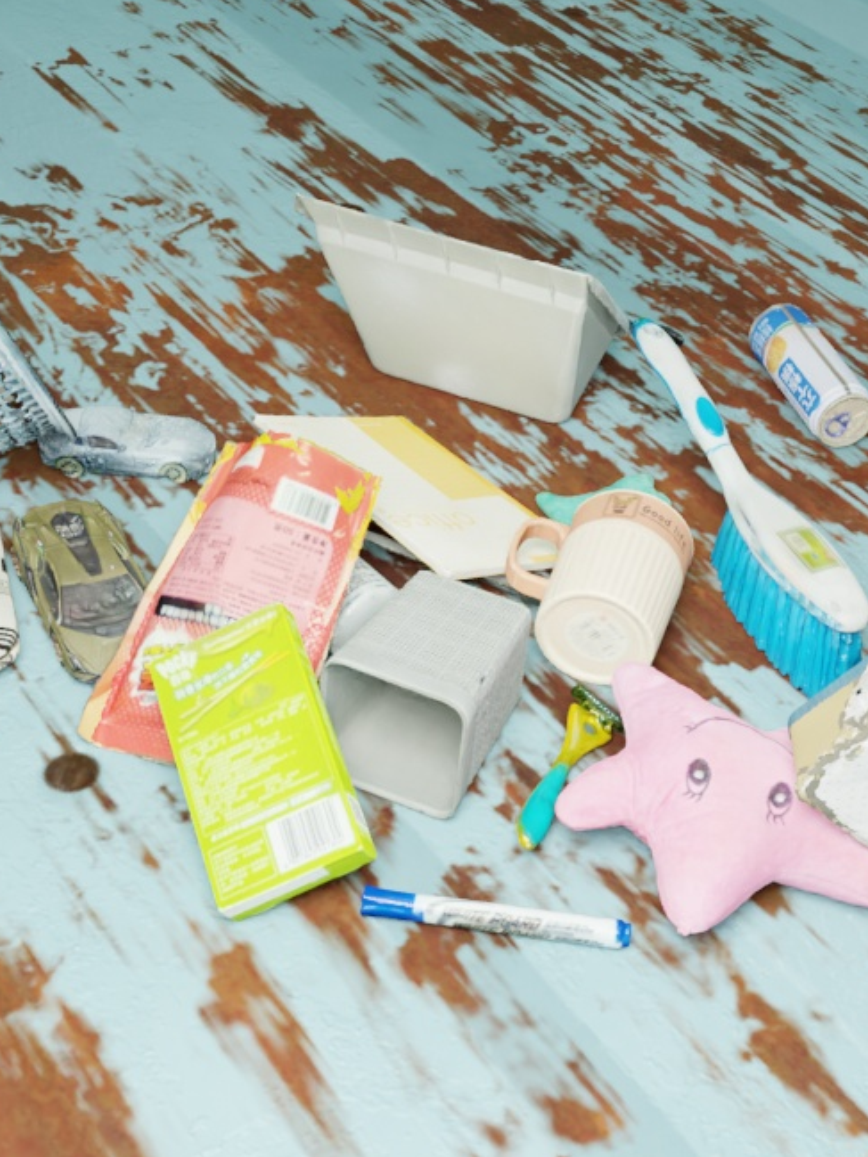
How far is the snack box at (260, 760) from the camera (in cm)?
88.8
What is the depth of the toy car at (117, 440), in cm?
114.7
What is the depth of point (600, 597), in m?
1.013
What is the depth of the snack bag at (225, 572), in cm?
96.9
